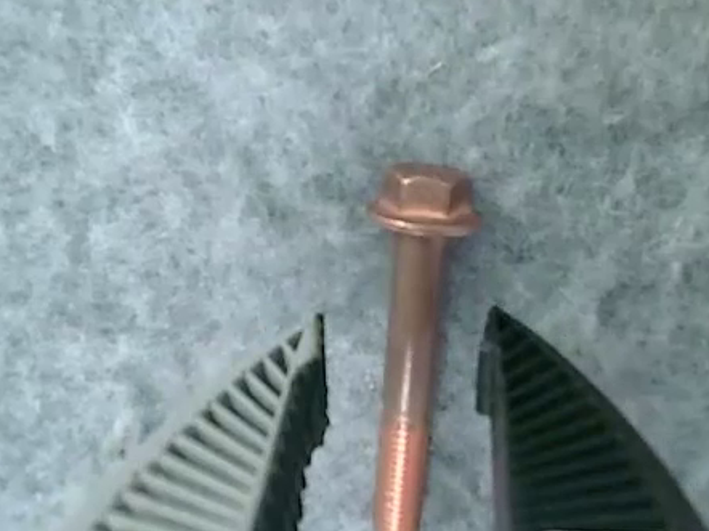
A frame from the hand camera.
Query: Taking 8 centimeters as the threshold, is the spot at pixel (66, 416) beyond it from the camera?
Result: yes
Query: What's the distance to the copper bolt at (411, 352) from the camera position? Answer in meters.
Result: 0.130 meters
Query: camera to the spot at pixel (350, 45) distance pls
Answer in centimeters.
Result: 12.4 centimeters
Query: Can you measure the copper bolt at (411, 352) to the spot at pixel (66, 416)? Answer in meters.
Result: 0.066 meters
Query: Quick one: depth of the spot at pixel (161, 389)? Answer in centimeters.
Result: 13.9 centimeters
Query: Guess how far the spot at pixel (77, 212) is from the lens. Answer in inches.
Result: 5.2 inches
